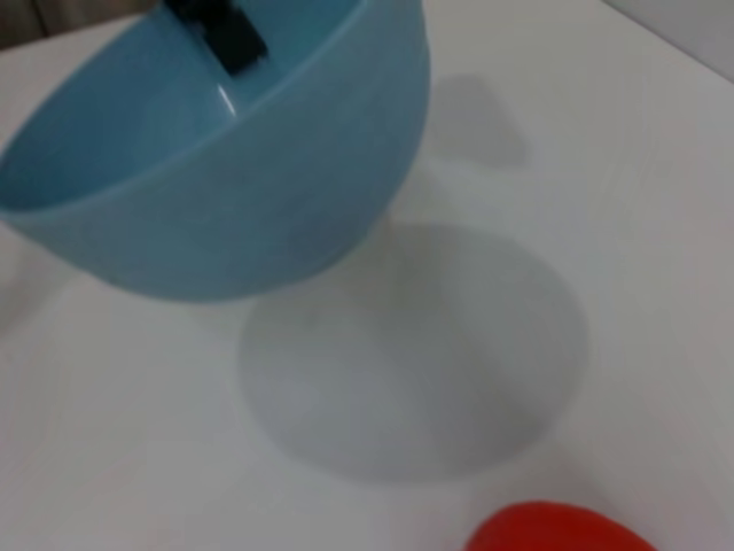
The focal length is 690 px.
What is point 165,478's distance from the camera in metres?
0.28

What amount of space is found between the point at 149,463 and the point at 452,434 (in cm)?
12.3

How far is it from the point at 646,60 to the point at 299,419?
34.8 centimetres

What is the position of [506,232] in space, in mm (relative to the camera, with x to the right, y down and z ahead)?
(69, -23, 362)

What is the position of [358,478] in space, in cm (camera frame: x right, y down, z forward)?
(-0.6, 7.8, 27.2)

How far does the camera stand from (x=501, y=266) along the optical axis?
1.133ft

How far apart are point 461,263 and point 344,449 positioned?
11.6cm

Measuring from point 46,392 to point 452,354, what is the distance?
0.600 ft

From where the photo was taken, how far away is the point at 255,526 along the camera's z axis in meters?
0.26

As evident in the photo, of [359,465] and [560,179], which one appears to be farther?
[560,179]

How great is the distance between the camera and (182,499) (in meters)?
0.27

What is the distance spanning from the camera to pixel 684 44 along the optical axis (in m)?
0.48

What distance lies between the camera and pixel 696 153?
0.40 metres

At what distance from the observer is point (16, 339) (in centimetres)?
33.8

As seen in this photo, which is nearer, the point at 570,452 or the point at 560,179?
the point at 570,452

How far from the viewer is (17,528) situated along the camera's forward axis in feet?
0.88

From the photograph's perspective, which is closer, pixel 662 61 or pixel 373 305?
pixel 373 305
